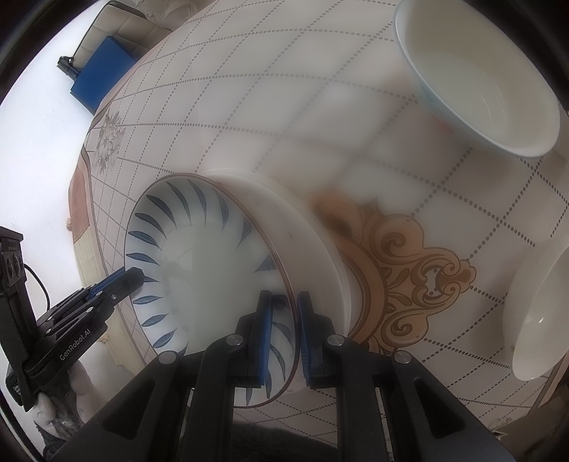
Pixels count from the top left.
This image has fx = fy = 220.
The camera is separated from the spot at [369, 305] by 16.1 cm.
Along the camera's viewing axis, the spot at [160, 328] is 18.3 cm out.
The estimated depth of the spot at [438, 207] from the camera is 12.5 cm.
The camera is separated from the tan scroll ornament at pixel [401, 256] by 14.4 cm.
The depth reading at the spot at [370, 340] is 16.6 cm.
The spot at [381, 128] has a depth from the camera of 13.1 cm.
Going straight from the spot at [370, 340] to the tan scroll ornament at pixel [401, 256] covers 7.9 cm.
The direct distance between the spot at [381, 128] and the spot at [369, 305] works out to 13.6 cm.
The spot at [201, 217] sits 14.3 cm from the camera.
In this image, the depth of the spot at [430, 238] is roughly 13.2 cm.
